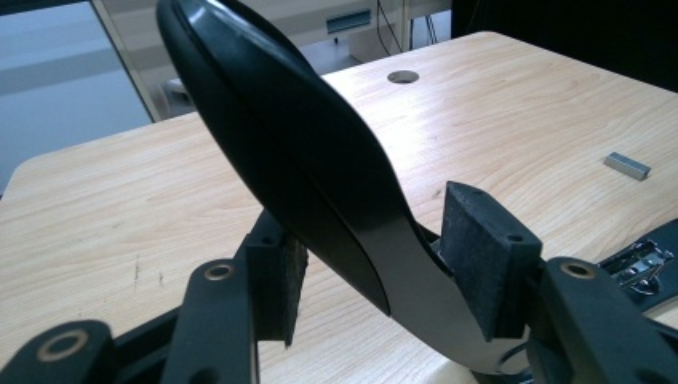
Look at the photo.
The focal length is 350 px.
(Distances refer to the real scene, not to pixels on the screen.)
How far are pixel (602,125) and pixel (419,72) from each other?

26.1cm.

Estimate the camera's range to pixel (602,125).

40.4cm.

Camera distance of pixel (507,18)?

119.0cm.

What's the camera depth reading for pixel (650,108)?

42.0cm.

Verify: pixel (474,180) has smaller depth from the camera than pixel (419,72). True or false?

True.

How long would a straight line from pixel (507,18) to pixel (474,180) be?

111.3cm.

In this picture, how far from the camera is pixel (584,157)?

36.4cm.

